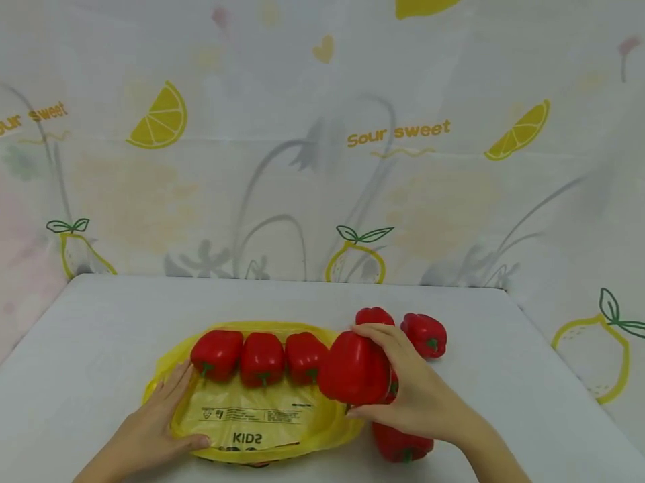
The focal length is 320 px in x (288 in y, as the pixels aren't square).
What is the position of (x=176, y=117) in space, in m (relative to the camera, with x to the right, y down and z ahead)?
(-0.224, -0.213, 0.468)

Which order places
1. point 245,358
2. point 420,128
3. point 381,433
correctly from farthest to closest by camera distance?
point 420,128 > point 245,358 > point 381,433

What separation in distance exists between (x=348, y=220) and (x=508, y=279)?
15.93 inches

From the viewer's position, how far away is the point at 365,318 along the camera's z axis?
0.582 m

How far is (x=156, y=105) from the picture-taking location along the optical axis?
452 millimetres

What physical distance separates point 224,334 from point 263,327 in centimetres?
6.5

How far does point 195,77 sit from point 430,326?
58.1cm

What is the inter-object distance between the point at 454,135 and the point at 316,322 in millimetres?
441

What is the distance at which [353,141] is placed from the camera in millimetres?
528

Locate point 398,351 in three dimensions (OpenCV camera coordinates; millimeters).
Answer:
(79, 129, 342)

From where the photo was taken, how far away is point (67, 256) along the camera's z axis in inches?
24.65

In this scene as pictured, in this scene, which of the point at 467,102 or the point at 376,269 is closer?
the point at 467,102

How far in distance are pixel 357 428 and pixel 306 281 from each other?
1.149 feet

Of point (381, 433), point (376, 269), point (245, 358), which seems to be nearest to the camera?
point (381, 433)

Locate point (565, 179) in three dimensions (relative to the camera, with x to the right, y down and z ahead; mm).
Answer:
(419, -120, 589)

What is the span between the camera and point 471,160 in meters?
0.564

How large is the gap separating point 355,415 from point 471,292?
516 millimetres

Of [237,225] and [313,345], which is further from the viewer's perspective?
[237,225]

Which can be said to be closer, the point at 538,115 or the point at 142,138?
the point at 142,138

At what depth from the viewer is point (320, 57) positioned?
0.439m

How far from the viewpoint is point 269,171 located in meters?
0.546

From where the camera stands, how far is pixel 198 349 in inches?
18.71

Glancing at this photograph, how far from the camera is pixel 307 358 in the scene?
47.3 centimetres
